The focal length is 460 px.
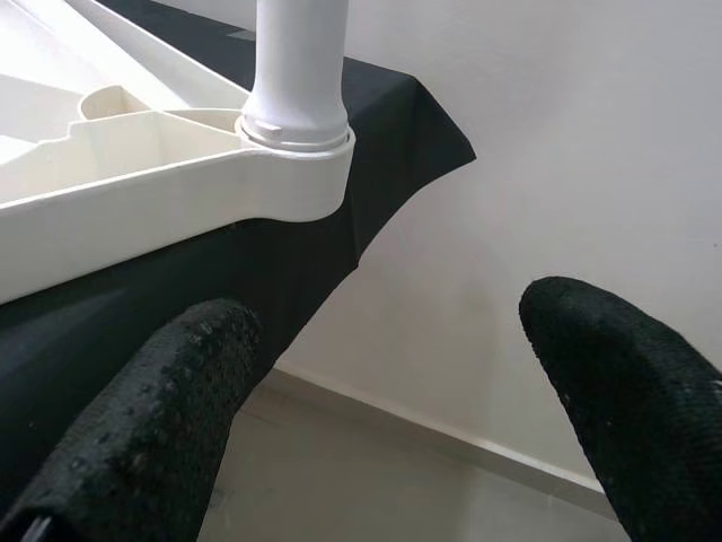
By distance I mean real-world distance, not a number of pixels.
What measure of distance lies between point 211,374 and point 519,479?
933mm

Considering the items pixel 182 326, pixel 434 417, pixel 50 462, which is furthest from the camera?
pixel 434 417

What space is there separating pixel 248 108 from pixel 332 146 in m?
0.047

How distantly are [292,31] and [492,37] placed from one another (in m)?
0.398

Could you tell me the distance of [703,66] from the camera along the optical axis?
0.469 meters

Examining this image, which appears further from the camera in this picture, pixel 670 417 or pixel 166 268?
pixel 166 268

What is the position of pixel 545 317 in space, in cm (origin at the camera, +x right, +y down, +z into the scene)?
(3.6, 1.0, 9.1)

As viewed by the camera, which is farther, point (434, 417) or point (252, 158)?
point (434, 417)

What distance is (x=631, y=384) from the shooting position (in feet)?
0.228

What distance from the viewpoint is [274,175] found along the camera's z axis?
8.94 inches

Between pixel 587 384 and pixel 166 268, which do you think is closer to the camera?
pixel 587 384

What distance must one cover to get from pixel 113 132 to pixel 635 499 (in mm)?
233

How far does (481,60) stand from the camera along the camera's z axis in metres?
0.536

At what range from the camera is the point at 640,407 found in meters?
0.067

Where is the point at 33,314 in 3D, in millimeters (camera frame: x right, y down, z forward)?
(-122, 16, 169)

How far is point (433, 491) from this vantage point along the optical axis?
842mm

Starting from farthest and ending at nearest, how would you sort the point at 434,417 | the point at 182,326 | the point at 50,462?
the point at 434,417 > the point at 182,326 > the point at 50,462

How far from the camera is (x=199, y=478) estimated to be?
0.070 meters

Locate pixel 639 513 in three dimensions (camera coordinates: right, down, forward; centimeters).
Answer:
(4.0, 3.5, 6.7)

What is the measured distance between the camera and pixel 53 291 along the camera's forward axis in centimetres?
17.9

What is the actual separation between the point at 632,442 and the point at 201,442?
6.5cm

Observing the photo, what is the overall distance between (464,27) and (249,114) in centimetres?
39.5

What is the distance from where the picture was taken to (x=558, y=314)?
0.087 meters
